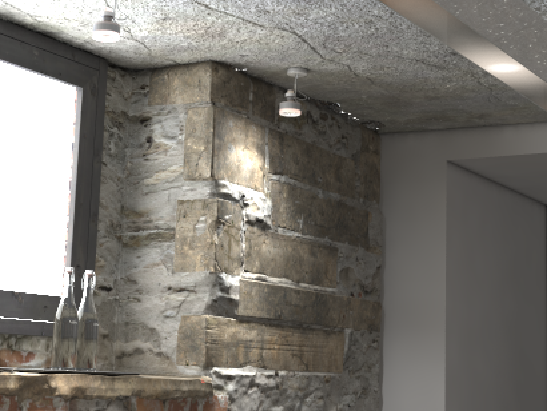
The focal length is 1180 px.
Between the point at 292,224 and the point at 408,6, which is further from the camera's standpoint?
the point at 292,224

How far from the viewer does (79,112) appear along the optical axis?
396 cm

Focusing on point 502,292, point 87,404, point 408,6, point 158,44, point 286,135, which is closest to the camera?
point 408,6

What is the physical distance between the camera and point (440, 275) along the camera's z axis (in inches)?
197

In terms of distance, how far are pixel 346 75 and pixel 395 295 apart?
4.07ft

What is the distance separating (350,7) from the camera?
11.2 feet

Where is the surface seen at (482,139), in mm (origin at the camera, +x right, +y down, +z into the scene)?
(869, -278, 4991)

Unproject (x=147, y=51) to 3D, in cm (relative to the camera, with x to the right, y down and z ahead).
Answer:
(-43, -52, 397)

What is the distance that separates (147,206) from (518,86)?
2163mm

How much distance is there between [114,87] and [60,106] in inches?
11.1

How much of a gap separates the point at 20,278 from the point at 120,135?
0.70 m

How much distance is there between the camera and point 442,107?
4668mm

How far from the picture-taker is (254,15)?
352 cm

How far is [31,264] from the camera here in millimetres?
3759

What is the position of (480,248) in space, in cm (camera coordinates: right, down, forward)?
(92, 19, 537)

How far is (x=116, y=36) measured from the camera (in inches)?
126

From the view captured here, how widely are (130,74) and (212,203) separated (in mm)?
598

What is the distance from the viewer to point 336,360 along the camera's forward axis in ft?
15.5

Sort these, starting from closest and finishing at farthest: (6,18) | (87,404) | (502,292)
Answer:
(87,404), (6,18), (502,292)

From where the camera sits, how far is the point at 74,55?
393 cm

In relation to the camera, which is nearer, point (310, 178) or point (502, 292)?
point (310, 178)

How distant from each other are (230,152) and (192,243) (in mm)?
341

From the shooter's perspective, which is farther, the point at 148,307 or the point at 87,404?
the point at 148,307
